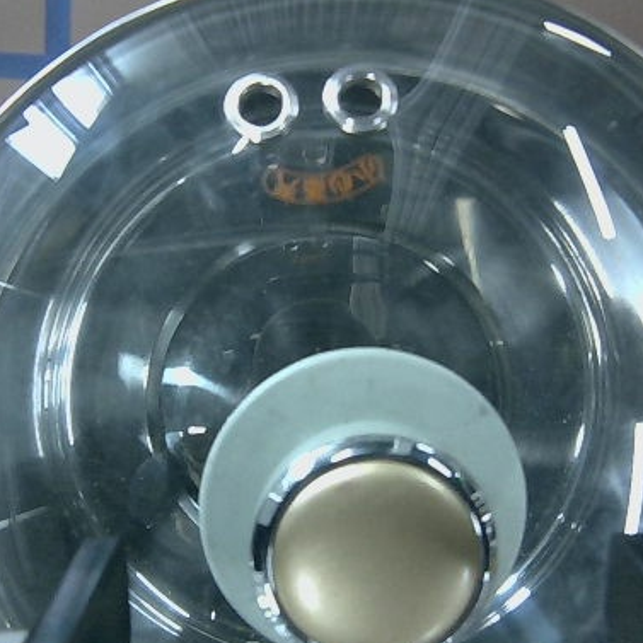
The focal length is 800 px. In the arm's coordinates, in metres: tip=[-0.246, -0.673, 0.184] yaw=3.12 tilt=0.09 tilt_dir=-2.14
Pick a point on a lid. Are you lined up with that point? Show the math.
Lid: at (631, 244)
Spot straight below the gripper: (364, 559)
Offset right in the image ≈ 0.076 m
Offset up in the image ≈ 0.063 m
Image right, in the arm's axes = (cos(yaw), sin(yaw)) = (cos(3.12), sin(3.12)) = (-1.000, 0.022)
Image up, in the arm's axes = (-sin(yaw), cos(yaw)) = (-0.022, -1.000)
Move = offset right × image right + offset up × image up = 0.076 × (-1.000, 0.022) + 0.063 × (-0.022, -1.000) = (-0.077, -0.061) m
Target = tip + move = (-0.246, -0.673) + (-0.077, -0.061) = (-0.323, -0.734) m
Distance to move = √((-0.077)² + (-0.061)²) = 0.098 m
Lined up (within 0.02 m)? 0.098 ≥ 0.02, so no
